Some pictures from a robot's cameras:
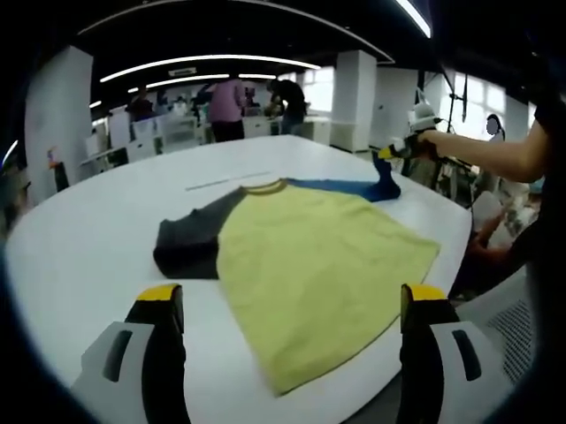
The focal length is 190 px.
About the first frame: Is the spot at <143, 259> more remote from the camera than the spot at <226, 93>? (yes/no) No.
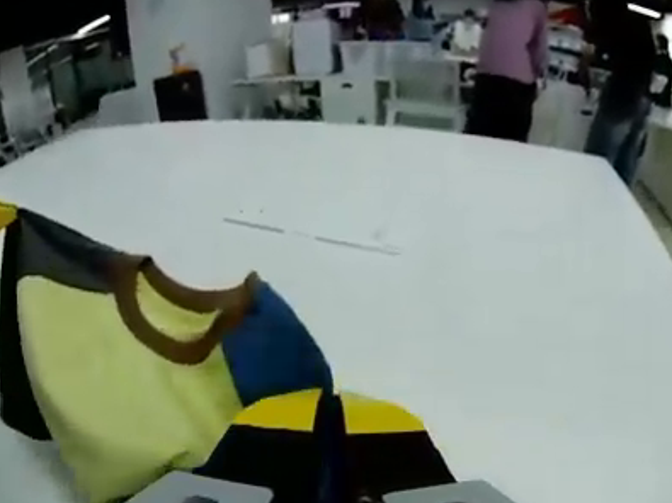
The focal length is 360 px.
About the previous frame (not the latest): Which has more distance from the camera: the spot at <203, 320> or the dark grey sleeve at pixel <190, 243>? The dark grey sleeve at pixel <190, 243>.
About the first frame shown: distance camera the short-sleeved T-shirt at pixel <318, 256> I'd say 0.28 m.
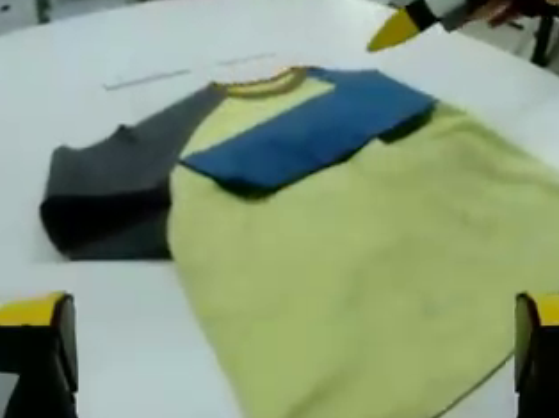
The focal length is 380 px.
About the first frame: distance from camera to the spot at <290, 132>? 2.42 m, roughly.
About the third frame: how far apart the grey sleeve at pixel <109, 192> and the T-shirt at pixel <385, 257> They're about 0.22 m apart.
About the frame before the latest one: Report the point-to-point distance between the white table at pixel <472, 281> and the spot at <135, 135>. It's about 1.30 m.
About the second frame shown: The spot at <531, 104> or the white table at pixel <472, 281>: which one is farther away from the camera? My answer is the spot at <531, 104>.
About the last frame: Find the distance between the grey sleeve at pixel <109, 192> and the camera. I'd say 0.30 m.
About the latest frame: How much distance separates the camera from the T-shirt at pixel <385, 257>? Roughly 0.26 m.
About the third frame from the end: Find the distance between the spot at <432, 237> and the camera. Its depth is about 0.33 m.
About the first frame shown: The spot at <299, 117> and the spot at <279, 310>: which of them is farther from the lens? My answer is the spot at <299, 117>.
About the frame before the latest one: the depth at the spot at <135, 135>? Looks like 1.18 m.
